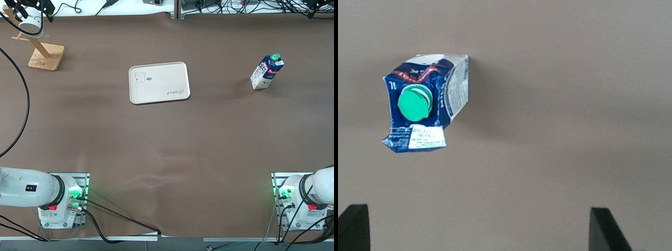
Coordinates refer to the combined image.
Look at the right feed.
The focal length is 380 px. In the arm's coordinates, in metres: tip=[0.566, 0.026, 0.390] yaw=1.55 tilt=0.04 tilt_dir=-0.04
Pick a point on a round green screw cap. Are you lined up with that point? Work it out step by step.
Round green screw cap: pixel (415, 104)
Where the gripper would land: (498, 77)
Gap right in the picture ≈ -0.074 m
Gap up in the picture ≈ 0.007 m, ignoring height (the point only appears below the landing spot because of the viewpoint)
Picture right, in the arm's axes = (cos(yaw), sin(yaw)) = (cos(1.55), sin(1.55)) = (0.021, 1.000)
Picture up, in the arm's axes = (-sin(yaw), cos(yaw)) = (-1.000, 0.021)
Move = gap right × picture right + gap up × picture up = -0.074 × (0.021, 1.000) + 0.007 × (-1.000, 0.021) = (-0.009, -0.074) m
Goal = tip + move = (0.566, 0.026) + (-0.009, -0.074) = (0.557, -0.048) m
Distance to move = √((-0.009)² + (-0.074)²) = 0.075 m
Lined up (within 0.02 m)? 0.075 ≥ 0.02, so no
